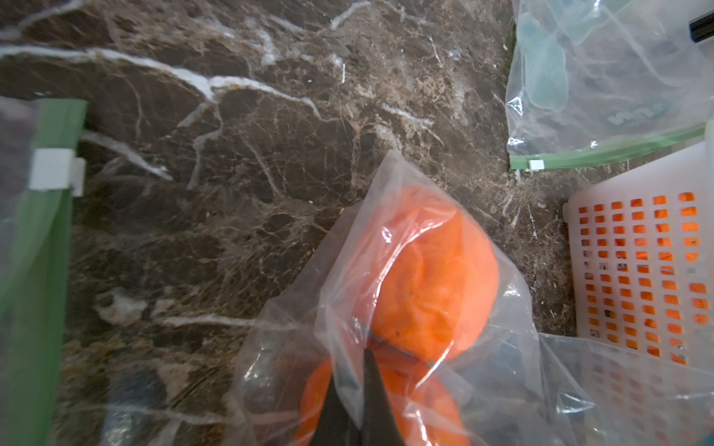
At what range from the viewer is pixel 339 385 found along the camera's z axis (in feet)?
0.244

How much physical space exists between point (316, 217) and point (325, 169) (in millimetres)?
28

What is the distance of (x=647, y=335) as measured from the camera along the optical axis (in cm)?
21.1

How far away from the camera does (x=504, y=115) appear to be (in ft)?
0.797

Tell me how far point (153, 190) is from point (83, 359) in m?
0.068

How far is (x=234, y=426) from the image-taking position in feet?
0.392

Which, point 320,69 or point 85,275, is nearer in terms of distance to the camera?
point 85,275

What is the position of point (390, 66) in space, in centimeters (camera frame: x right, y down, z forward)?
(2.4, -10.7, 18.1)

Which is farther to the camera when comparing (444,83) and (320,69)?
(444,83)

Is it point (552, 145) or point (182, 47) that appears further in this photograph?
point (552, 145)

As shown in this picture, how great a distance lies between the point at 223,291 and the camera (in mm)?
121

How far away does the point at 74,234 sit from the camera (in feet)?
0.322

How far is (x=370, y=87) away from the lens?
0.171 metres

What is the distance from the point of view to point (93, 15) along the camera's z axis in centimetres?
10.6

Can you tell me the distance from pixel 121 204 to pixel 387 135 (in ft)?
0.490

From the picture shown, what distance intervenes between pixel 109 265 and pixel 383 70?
0.186m

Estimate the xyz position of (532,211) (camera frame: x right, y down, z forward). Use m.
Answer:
(0.176, -0.011, 0.252)

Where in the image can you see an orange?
[432, 270]
